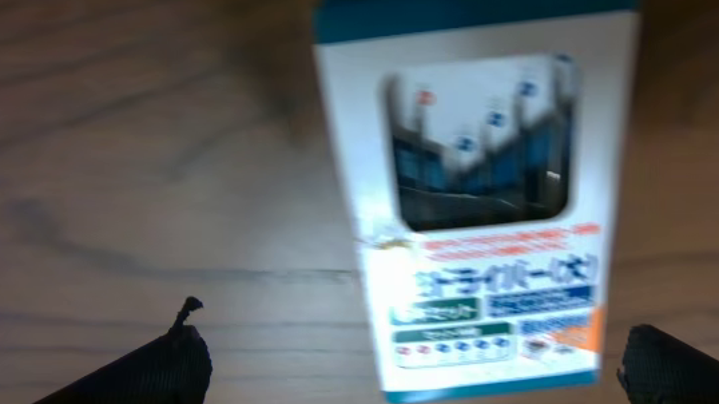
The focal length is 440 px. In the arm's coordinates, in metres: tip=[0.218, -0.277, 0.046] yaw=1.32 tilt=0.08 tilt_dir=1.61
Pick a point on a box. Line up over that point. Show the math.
Box: pixel (485, 276)
Where the gripper would land: (402, 273)
Gap right in the image ≈ 0.025 m
Gap up in the image ≈ -0.001 m
Image right, in the arm's axes = (cos(yaw), sin(yaw)) = (cos(1.32), sin(1.32)) = (0.248, 0.969)
Image up, in the arm's axes = (-sin(yaw), cos(yaw)) = (-0.969, 0.248)
Move = gap right × image right + gap up × image up = 0.025 × (0.248, 0.969) + (-0.001) × (-0.969, 0.248) = (0.007, 0.024) m
Goal = tip + move = (0.218, -0.277) + (0.007, 0.024) = (0.225, -0.253) m
Distance to move = √(0.007² + 0.024²) = 0.025 m
Already lined up (within 0.02 m)? 0.025 ≥ 0.02, so no
